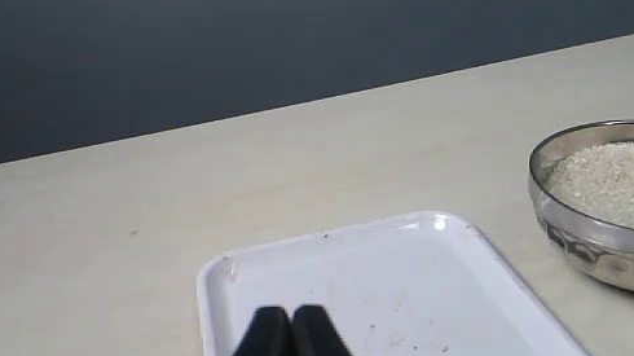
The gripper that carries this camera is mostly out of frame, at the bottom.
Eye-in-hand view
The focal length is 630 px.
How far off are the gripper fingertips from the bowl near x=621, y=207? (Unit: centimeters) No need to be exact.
Roughly 38 centimeters.

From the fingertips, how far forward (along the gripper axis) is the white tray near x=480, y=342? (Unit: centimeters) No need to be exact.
Around 22 centimeters to go.

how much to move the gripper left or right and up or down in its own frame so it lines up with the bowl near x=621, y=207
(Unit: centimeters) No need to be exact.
Go 22 centimeters right and 9 centimeters down.

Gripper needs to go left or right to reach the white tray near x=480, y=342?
Easy: right.

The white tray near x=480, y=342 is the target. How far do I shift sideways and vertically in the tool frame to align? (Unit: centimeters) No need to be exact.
Shift 11 centimeters right and 15 centimeters down.

